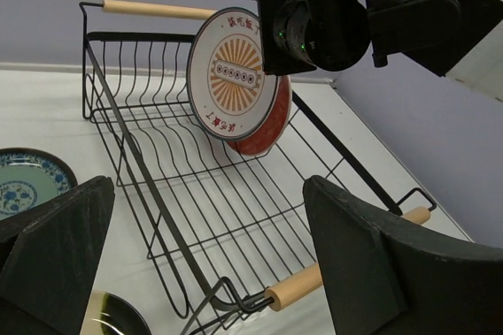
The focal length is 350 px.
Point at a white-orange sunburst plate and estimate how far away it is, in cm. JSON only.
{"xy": [232, 94], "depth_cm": 54.6}
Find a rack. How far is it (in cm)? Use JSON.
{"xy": [218, 213], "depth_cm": 54.0}
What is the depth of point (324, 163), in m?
0.731
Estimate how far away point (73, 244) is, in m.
0.111
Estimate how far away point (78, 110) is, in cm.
59.7
